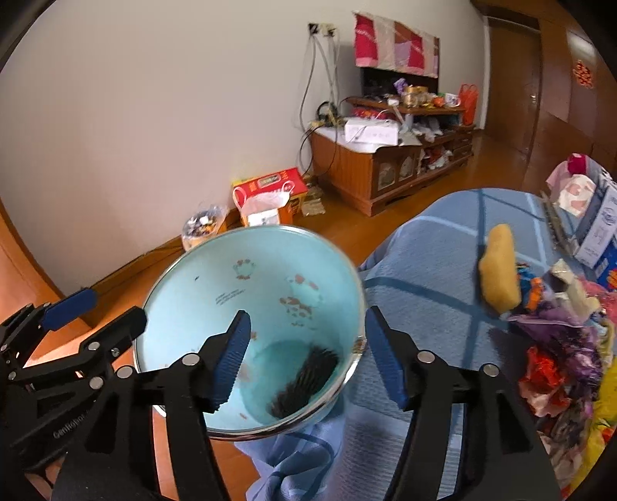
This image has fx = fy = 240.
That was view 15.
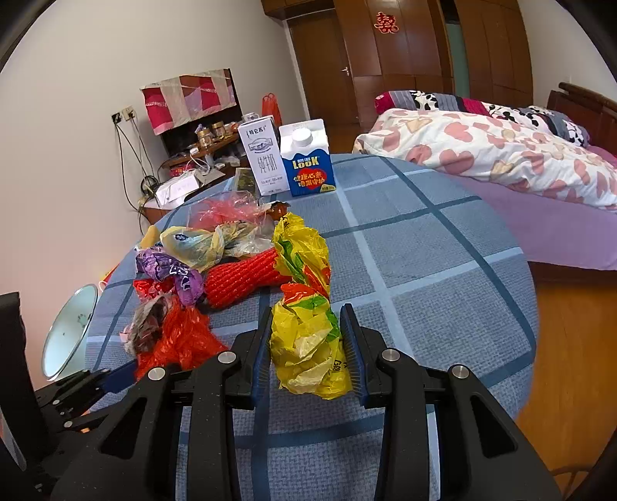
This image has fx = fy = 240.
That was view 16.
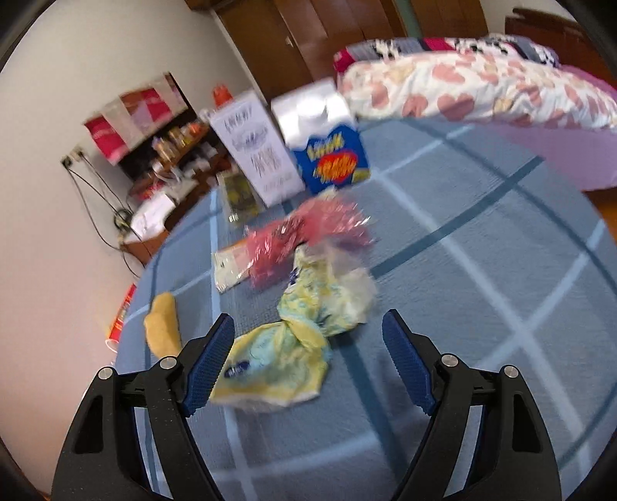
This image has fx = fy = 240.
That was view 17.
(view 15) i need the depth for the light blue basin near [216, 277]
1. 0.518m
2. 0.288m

2

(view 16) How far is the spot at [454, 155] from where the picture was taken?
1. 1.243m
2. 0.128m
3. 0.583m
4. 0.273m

3

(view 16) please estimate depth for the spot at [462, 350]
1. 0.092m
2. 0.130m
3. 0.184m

2

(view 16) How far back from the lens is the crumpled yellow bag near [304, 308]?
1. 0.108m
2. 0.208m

1

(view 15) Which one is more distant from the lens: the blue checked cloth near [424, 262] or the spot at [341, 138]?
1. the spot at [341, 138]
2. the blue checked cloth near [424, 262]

1

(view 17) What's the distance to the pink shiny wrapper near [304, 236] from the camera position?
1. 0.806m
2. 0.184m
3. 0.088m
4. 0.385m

2

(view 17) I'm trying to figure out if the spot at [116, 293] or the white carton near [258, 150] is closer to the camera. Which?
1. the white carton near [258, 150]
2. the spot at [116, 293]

1

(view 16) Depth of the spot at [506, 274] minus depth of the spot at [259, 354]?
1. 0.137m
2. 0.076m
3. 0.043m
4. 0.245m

2

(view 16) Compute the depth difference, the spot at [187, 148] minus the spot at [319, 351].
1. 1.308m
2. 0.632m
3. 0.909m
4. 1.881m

1

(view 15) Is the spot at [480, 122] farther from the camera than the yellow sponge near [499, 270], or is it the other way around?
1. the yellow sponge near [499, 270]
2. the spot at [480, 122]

2

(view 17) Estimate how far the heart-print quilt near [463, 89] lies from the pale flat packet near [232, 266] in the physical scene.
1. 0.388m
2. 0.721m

2

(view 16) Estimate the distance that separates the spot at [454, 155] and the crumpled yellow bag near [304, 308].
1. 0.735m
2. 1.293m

1

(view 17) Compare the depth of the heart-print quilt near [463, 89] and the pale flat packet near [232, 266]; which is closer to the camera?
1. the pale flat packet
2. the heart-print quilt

1

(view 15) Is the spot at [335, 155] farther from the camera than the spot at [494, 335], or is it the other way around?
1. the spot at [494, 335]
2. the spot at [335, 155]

2

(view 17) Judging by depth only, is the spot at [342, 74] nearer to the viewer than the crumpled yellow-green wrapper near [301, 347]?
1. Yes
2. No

2

